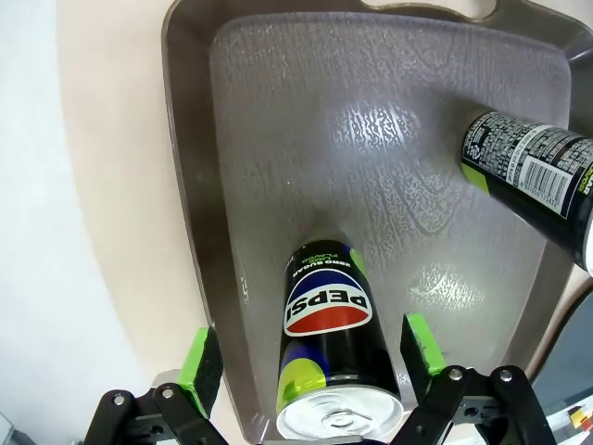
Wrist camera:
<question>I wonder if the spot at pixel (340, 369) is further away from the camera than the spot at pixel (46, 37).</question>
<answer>no</answer>
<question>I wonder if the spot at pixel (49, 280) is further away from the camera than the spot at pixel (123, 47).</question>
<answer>yes</answer>
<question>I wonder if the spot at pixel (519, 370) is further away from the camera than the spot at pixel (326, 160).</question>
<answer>no</answer>
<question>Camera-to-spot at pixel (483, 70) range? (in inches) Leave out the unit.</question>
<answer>6.7</answer>
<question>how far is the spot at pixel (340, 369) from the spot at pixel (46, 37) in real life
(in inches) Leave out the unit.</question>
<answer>10.1</answer>
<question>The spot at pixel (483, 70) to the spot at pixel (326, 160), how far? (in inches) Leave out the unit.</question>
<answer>4.6</answer>
